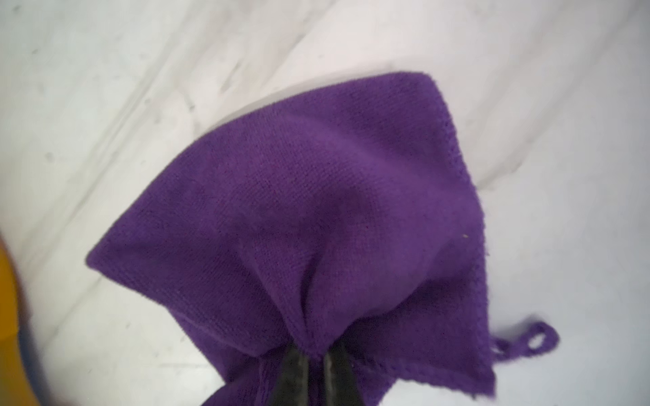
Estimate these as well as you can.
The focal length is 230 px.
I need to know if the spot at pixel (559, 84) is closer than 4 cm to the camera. No.
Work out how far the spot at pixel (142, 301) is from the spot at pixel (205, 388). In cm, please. Approx. 5.1 cm.
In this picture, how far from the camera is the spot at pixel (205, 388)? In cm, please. Approx. 11.3 cm.
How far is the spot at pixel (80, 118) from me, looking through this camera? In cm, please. Approx. 11.3 cm.
